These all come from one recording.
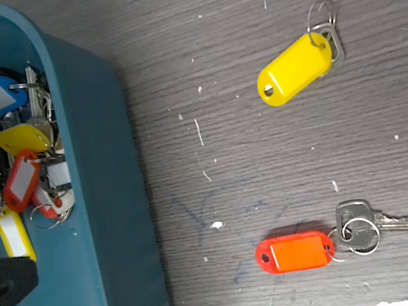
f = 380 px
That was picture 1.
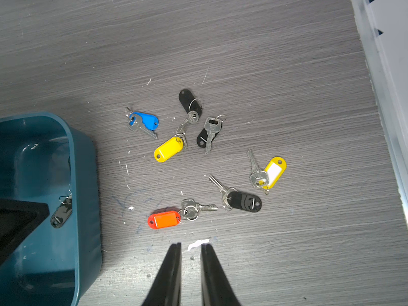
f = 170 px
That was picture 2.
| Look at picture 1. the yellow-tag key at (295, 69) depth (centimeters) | 21 |
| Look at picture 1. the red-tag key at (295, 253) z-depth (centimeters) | 22 |
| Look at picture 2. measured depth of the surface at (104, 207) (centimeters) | 26 |
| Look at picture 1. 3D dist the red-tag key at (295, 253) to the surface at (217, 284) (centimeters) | 6 |
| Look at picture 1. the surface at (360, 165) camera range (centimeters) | 20 |
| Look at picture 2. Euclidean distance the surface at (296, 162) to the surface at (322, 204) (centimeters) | 6 |
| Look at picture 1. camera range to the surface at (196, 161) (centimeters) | 26 |
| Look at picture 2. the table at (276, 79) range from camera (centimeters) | 27 |
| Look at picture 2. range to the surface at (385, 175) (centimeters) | 25 |
